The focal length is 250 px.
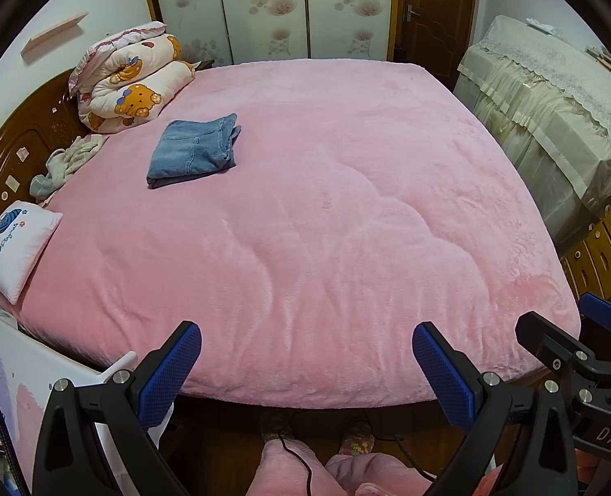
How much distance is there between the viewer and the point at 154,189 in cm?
61.2

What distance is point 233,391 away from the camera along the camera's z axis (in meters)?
0.366

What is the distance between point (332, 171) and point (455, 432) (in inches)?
39.77

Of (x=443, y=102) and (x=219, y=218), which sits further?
(x=443, y=102)

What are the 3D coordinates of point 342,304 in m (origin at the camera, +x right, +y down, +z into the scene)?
(0.063, 0.095, 0.417)

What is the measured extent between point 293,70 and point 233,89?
0.355 metres

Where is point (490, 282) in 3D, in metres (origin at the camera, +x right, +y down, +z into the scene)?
(0.381, 0.070, 0.416)

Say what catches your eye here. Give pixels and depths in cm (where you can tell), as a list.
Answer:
- small white pillow (14, 248)
- crumpled pale garment (66, 166)
- pink blanket (325, 229): 50.5 cm
- folded jeans (192, 150): 64.5 cm
- rolled cartoon quilt (129, 84): 81.2 cm
- wooden headboard (16, 147)

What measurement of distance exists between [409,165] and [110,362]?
851mm

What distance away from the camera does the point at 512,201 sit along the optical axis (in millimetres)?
530

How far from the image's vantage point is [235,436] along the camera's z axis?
72.2 centimetres

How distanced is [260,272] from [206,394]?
0.251 m

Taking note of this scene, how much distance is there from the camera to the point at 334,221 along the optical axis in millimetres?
514

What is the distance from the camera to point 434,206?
528mm

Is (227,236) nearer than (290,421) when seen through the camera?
Yes

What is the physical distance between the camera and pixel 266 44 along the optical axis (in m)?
1.605

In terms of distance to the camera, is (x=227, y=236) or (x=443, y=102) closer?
(x=227, y=236)

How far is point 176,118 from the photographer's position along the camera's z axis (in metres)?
0.887
